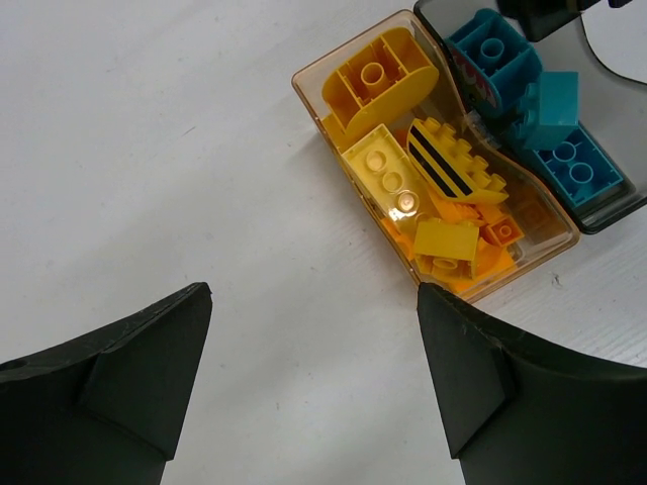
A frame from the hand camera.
What depth does the camera see the surface at column 527, row 400 at?
Maybe 0.068 m.
In this picture, how far from the camera is the surface at column 285, row 82?
0.299 m.
Let me check the distance from the surface at column 103, row 148 to the surface at column 278, row 462.
Roughly 0.270 m.
what depth is the surface at column 128, row 87 at
It's roughly 0.321 m from the lens.
How far into the scene is the surface at column 394, row 384, counting from the camera?
I'd say 0.248 m.
If I drew a straight line from the surface at column 527, row 400 to the surface at column 115, row 209, how long would it be?
0.311 m
Seen from the camera, which is farther off, the surface at column 103, row 148 or the surface at column 278, row 462?
The surface at column 103, row 148 sits farther back.
Camera distance of the surface at column 115, row 209?
Its depth is about 0.302 m.
